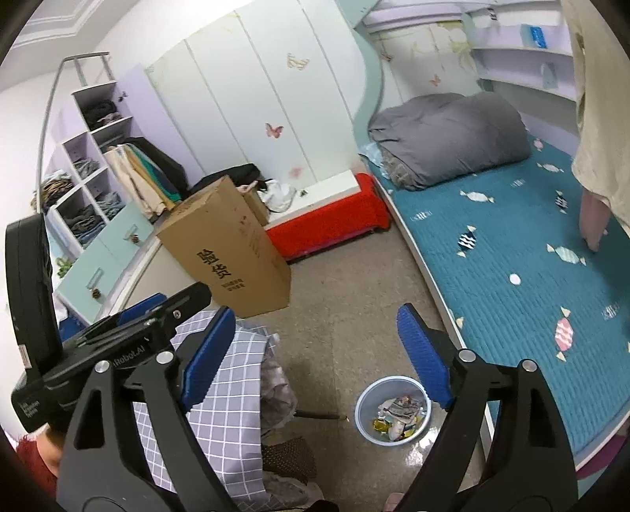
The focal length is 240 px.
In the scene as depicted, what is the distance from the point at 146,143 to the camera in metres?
1.291

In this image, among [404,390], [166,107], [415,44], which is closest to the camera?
[404,390]

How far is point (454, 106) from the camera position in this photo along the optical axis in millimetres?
997

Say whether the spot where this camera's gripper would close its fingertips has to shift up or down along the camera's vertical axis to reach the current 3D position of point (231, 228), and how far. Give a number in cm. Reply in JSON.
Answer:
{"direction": "up", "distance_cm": 11.0}

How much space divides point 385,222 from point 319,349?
0.925 m

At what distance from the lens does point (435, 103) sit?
121.3cm

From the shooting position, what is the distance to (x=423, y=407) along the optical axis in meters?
0.663

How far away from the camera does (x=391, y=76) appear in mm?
1310

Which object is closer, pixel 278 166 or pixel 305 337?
pixel 305 337

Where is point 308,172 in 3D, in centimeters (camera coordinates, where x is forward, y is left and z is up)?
(174.7, 6.3, 51.6)

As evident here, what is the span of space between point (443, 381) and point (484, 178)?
4.117 feet

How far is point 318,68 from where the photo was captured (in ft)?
4.238

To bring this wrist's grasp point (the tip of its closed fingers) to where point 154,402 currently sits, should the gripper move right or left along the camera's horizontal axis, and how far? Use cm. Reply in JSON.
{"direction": "left", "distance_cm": 4.7}

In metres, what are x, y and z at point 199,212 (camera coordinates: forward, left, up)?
(1.075, 0.567, 0.148)

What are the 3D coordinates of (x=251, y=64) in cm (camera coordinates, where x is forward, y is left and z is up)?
(124.1, 43.5, 117.7)

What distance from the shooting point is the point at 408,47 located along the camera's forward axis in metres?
1.166

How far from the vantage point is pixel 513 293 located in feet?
1.762

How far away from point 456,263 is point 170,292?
1.377m

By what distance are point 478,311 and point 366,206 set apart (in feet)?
3.456

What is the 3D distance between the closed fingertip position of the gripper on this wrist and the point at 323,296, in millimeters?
1365

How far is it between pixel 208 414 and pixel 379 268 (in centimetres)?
124.3

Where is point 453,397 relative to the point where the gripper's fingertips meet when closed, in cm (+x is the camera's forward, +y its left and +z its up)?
(-7.2, -4.3, -1.3)

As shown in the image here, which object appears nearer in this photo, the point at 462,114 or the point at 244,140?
the point at 462,114

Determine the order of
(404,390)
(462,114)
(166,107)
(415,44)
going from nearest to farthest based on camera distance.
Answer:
(404,390)
(462,114)
(415,44)
(166,107)

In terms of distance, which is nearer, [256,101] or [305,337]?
[305,337]

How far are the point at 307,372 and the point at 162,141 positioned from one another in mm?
1797

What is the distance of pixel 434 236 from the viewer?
2.836ft
